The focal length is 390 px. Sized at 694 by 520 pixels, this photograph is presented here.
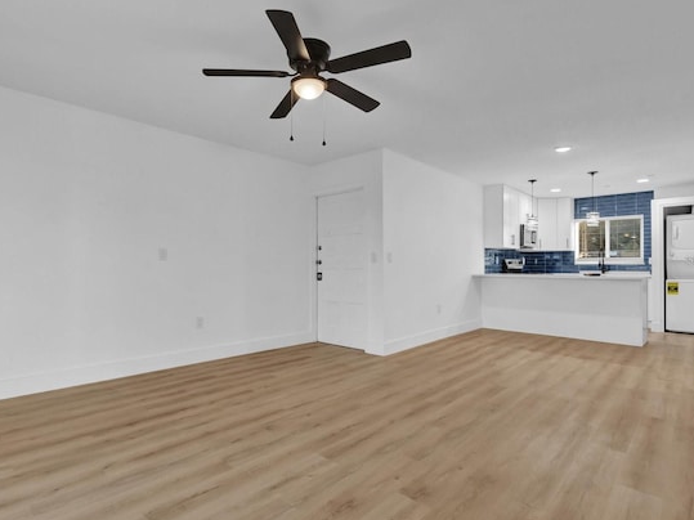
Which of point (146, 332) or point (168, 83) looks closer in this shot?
point (168, 83)

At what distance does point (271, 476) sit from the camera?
2065 millimetres

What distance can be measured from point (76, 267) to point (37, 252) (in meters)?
0.32

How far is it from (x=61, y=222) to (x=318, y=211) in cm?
323

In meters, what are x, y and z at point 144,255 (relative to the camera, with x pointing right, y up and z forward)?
(-2.11, 0.05, 3.93)

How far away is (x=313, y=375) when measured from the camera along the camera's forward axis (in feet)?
13.0

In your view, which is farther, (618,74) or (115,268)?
(115,268)

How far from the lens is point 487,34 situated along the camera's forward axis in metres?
2.52

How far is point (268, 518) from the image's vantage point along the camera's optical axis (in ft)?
5.68

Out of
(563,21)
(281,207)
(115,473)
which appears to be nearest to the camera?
(115,473)

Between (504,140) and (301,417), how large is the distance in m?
3.81

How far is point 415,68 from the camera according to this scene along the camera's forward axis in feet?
9.60

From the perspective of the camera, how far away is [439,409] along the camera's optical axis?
310 cm

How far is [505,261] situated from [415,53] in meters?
6.07

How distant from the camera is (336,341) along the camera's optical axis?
17.9 feet

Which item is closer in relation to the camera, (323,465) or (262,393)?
(323,465)

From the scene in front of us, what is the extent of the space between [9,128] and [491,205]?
22.6 feet

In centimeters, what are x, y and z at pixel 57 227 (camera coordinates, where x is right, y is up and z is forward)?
(-263, 30, 337)

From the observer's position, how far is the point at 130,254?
3834 mm

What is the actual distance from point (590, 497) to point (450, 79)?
9.31 feet

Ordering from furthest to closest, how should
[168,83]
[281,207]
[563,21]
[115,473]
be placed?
[281,207] > [168,83] > [563,21] > [115,473]

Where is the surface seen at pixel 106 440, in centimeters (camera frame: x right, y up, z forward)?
(-156, -117, 242)

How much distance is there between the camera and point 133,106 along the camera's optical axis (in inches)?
138
